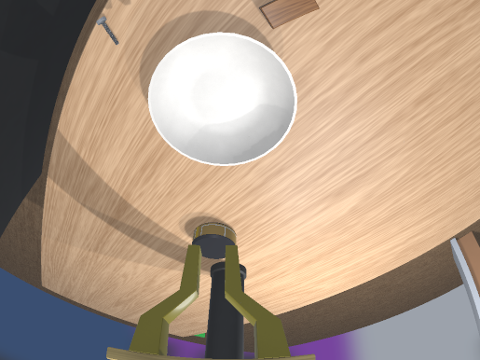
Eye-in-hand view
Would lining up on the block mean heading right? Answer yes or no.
Yes.

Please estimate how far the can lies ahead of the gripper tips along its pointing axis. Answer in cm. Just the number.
17.0

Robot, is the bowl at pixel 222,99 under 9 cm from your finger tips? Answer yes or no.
No.

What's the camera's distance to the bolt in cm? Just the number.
19.7

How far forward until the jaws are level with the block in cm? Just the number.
18.7

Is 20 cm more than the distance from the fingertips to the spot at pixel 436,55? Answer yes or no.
No.

